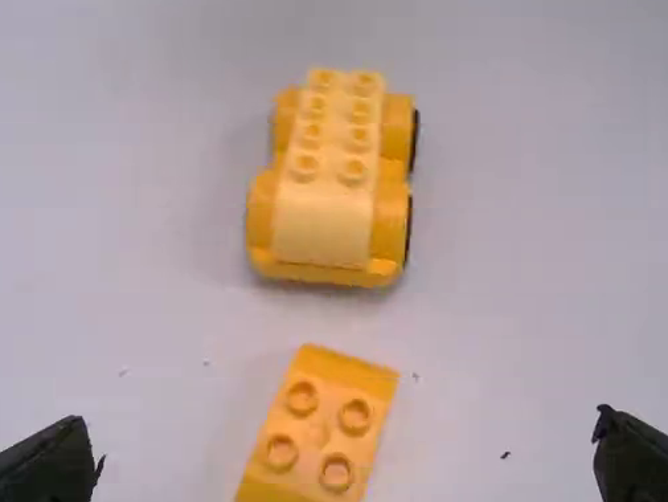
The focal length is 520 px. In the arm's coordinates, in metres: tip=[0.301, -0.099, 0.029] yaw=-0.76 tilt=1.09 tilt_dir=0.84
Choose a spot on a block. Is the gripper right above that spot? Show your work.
Block: at (314, 454)
Going straight down, the gripper lands at: (357, 498)
Gap right in the image ≈ -0.012 m
Gap up in the image ≈ 0.011 m
Image right, in the arm's axes = (cos(yaw), sin(yaw)) = (cos(-0.76), sin(-0.76)) = (0.725, -0.689)
Image up, in the arm's axes = (-sin(yaw), cos(yaw)) = (0.689, 0.725)
Move = gap right × image right + gap up × image up = -0.012 × (0.725, -0.689) + 0.011 × (0.689, 0.725) = (-0.001, 0.016) m
New position = tip + move = (0.301, -0.099) + (-0.001, 0.016) = (0.300, -0.083) m
Length of the move = √((-0.001)² + 0.016²) = 0.016 m
Lined up (within 0.02 m)? 0.016 < 0.02, so yes
